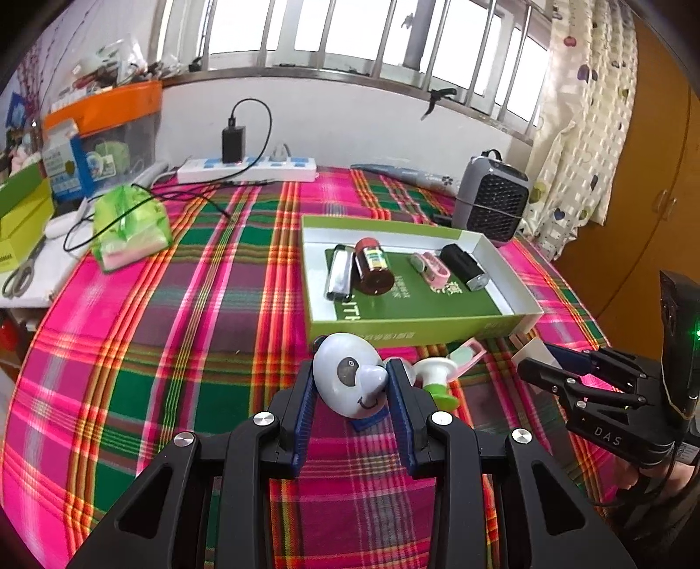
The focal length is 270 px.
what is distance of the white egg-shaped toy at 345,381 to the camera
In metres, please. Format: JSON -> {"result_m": 0.106}
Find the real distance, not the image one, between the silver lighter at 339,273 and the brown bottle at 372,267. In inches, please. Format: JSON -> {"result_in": 1.3}
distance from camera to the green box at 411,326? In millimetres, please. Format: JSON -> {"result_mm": 194}
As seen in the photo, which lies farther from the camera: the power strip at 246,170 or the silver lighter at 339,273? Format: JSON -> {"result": "power strip"}
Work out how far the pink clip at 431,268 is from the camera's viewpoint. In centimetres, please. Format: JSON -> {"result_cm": 27.2}
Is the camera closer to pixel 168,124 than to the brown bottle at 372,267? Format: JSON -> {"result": false}
